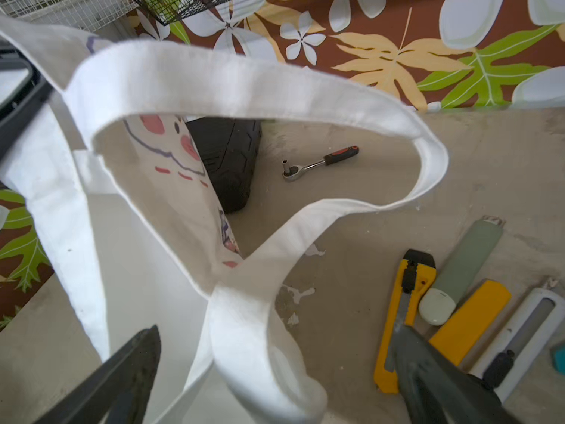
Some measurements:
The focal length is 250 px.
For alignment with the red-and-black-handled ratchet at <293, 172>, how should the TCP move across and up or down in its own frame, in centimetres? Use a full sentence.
In the gripper's frame, pointing the fingers straight at the red-and-black-handled ratchet at <293, 172> calls for a shift of 3.5 centimetres right and 8.8 centimetres down.
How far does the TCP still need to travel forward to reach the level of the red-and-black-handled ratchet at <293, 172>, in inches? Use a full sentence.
Only counting the approach direction, the red-and-black-handled ratchet at <293, 172> is forward of the fingertip plane by 15.6 inches.
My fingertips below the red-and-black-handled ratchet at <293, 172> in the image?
Yes.
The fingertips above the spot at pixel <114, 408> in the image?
Yes.
